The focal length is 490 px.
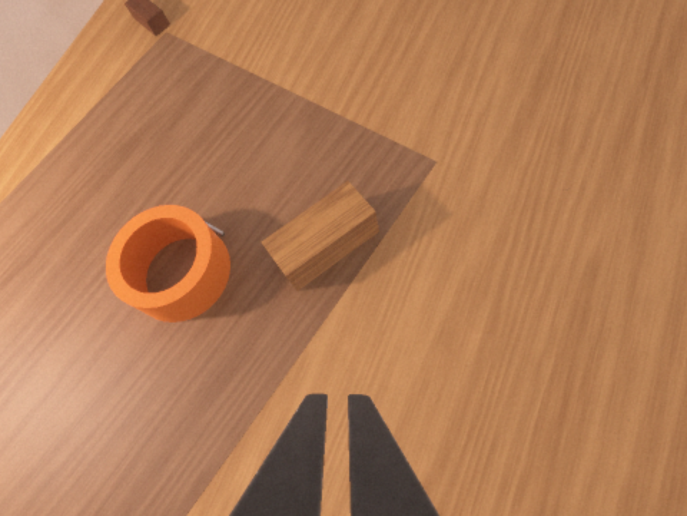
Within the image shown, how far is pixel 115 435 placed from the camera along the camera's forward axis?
440mm

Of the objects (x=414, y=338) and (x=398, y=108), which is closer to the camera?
(x=414, y=338)

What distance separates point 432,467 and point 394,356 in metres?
0.094

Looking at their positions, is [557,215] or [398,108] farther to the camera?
[398,108]

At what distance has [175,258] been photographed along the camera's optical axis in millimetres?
502

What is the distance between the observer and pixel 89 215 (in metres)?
0.539

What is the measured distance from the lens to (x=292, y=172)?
521 millimetres

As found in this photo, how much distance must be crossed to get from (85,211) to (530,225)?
472 mm

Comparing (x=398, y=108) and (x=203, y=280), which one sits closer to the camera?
(x=203, y=280)

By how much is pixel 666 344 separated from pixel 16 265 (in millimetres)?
636

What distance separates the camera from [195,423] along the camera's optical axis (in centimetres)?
43.3

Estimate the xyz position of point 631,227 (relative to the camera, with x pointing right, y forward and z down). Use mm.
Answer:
(262, 443, -28)

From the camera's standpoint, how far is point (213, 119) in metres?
0.566

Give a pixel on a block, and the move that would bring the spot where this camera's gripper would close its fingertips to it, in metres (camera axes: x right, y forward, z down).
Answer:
(322, 235), offset (-0.017, 0.295, -0.062)

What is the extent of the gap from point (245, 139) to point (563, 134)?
33.6 centimetres

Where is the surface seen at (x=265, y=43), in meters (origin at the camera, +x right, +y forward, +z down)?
(-0.096, 0.601, -0.264)

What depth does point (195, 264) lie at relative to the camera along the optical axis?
0.440 m

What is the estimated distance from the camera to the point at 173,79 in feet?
1.970
